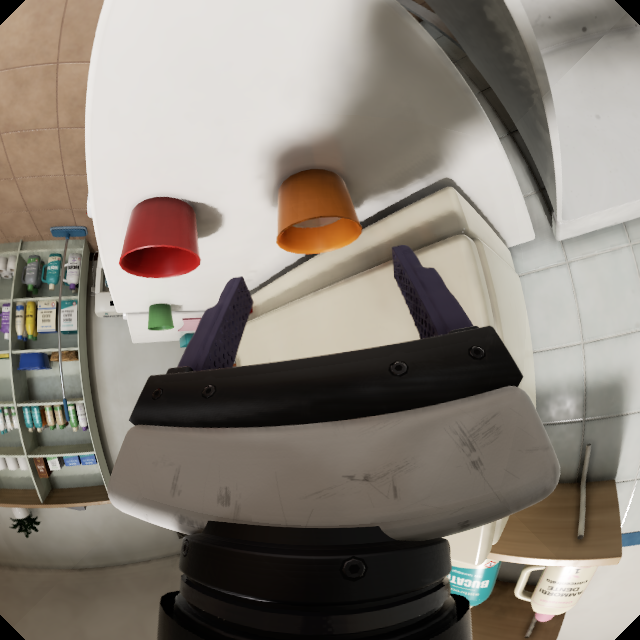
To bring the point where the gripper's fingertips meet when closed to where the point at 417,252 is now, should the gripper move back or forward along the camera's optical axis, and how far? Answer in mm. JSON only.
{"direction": "forward", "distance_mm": 29}

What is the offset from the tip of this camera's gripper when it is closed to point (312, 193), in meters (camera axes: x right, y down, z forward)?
(-0.004, -0.057, 0.009)

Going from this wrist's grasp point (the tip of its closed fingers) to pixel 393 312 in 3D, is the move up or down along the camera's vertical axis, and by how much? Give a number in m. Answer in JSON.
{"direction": "down", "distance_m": 0.020}

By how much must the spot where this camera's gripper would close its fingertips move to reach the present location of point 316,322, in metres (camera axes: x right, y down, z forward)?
(-0.003, 0.029, 0.121)

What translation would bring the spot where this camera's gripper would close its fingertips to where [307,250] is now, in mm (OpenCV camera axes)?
(-9, -32, 63)

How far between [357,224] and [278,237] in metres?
0.06

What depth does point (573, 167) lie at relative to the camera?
20.9 cm

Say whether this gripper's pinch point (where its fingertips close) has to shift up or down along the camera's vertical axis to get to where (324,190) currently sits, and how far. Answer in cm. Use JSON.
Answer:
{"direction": "up", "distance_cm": 6.0}

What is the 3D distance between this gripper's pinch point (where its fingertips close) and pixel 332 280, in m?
0.13

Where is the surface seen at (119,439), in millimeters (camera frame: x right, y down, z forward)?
(-1511, 901, 1423)

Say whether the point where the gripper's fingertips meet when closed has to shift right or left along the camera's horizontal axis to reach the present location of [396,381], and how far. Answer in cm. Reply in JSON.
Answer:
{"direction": "right", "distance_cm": 1.8}

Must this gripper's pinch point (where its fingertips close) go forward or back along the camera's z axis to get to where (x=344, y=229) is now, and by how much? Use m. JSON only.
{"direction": "forward", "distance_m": 0.054}

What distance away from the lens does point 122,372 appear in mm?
1561

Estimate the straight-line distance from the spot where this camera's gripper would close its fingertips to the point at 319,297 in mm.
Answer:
116

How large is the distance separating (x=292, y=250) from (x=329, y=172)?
0.07m

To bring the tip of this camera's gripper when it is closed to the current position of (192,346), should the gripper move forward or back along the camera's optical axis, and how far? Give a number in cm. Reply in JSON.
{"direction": "back", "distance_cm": 4.5}

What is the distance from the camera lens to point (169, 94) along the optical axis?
7.7 cm

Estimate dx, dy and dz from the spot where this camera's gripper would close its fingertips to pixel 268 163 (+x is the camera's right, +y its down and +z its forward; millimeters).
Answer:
(-33, -78, 1)

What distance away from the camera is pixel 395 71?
3.32 inches

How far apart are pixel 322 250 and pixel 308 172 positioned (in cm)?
6.9
